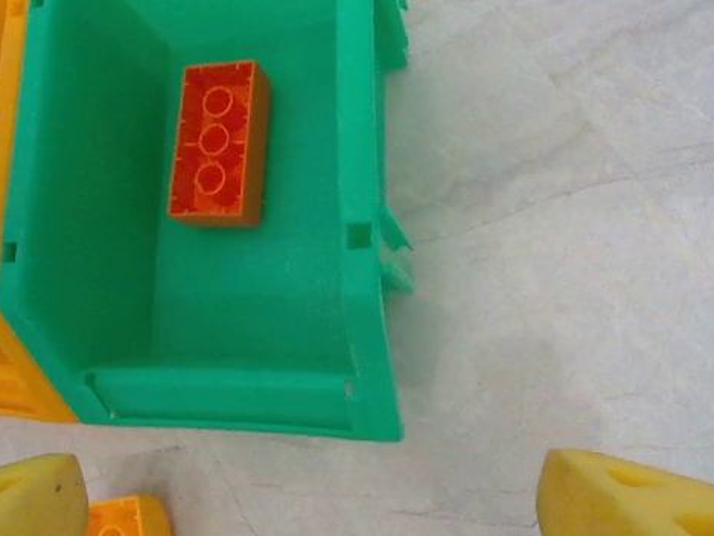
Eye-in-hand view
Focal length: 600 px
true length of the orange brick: 0.066 meters
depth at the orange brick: 0.238 meters
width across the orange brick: 0.036 meters
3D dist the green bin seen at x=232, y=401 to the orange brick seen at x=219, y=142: 0.102 meters
